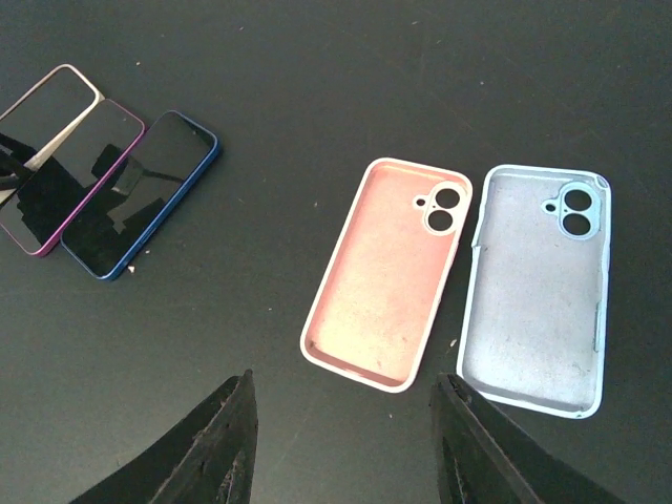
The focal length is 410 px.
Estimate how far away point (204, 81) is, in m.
0.37
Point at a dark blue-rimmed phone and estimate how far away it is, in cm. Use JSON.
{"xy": [175, 149], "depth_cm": 34.2}
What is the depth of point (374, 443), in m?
0.24
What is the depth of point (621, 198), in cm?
26.0
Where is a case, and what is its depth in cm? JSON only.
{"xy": [530, 354], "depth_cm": 23.8}
